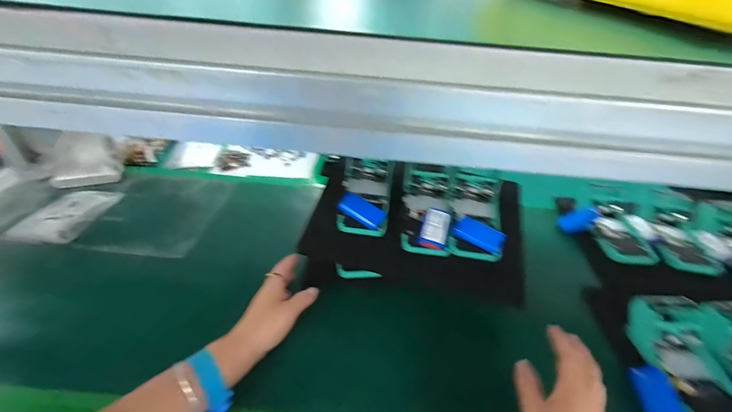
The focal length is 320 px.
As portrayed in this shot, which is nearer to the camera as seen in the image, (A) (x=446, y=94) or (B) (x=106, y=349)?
(A) (x=446, y=94)

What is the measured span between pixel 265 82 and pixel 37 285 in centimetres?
57.4

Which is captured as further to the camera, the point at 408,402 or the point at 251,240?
the point at 251,240

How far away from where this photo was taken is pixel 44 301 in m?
0.474

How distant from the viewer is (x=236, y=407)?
1.224ft

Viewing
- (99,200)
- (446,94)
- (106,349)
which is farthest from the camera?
(99,200)

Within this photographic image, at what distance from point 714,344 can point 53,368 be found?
915 mm

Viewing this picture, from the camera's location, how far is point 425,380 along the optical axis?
44.7 centimetres

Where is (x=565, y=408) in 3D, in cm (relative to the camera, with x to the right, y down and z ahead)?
(19.0, 19.3, 30.8)

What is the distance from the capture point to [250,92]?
152mm

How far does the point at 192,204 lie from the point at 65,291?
0.760 feet

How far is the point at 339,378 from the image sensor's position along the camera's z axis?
1.436ft

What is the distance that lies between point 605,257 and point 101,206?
92.6cm

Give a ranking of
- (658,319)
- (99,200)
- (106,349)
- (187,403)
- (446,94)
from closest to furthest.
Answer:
(446,94)
(187,403)
(658,319)
(106,349)
(99,200)

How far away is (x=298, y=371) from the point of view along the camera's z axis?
0.427 m

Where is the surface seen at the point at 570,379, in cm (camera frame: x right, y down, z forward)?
(20.3, 17.2, 32.2)

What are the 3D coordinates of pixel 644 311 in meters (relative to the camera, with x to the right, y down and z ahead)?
(0.382, 0.144, 0.444)

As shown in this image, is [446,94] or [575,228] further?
[575,228]

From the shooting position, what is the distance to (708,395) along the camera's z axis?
393 mm

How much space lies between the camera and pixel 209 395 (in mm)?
334

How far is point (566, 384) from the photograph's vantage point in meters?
0.320

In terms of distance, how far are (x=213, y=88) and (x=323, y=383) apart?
0.403 meters

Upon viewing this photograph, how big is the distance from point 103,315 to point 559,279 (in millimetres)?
756
